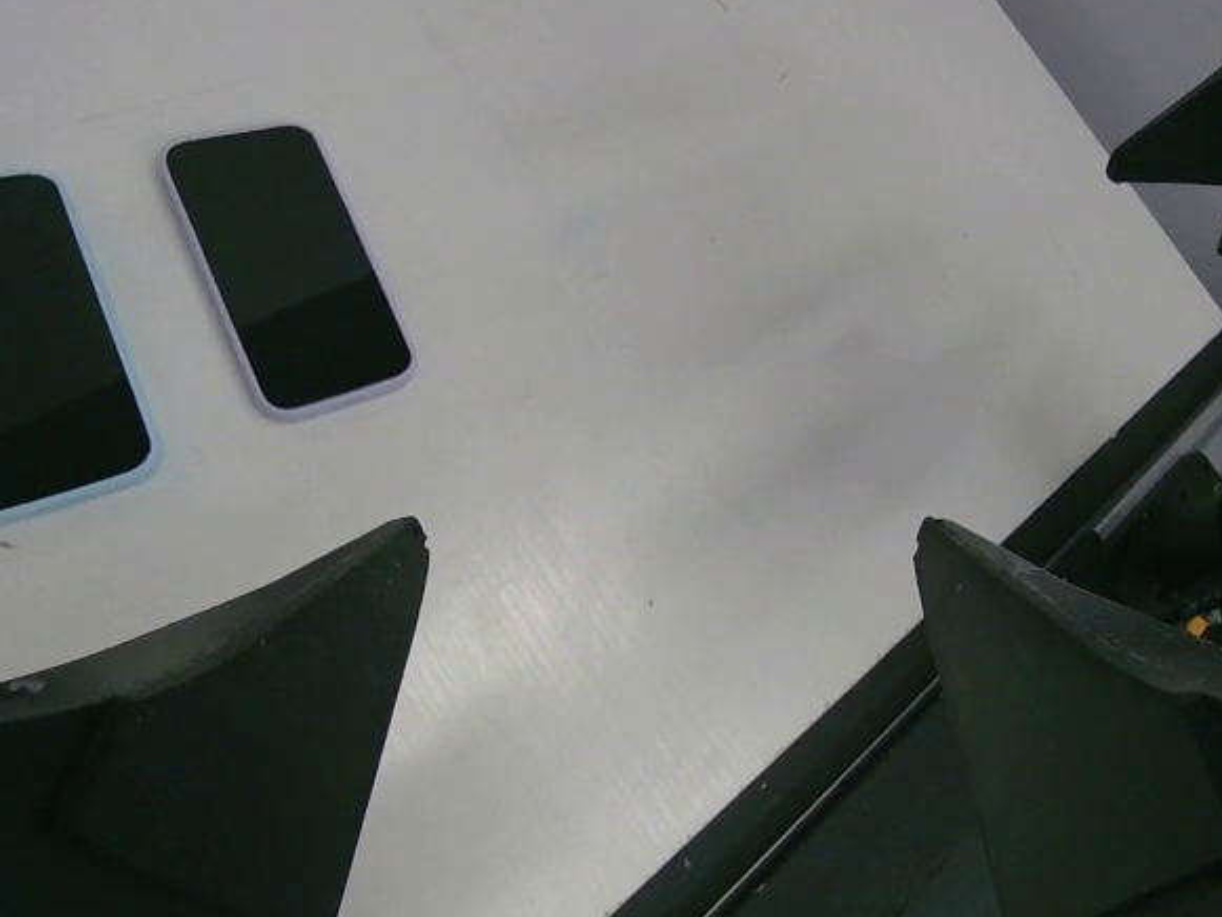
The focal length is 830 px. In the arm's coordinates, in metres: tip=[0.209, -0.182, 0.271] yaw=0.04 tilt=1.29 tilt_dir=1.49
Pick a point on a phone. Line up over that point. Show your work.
Phone: pixel (306, 308)
Where the gripper would land: (450, 675)
Offset right in the picture ≈ -0.085 m
Offset up in the picture ≈ 0.163 m
Picture right, in the arm's axes = (cos(yaw), sin(yaw)) = (cos(0.04), sin(0.04)) = (0.999, 0.040)
Picture up, in the arm's axes = (-sin(yaw), cos(yaw)) = (-0.040, 0.999)
Move = offset right × picture right + offset up × picture up = -0.085 × (0.999, 0.040) + 0.163 × (-0.040, 0.999) = (-0.091, 0.159) m
Target = tip + move = (0.209, -0.182) + (-0.091, 0.159) = (0.118, -0.023) m
Distance to move = √((-0.091)² + 0.159²) = 0.183 m
Lined up before the move (within 0.02 m)? 0.183 ≥ 0.02, so no
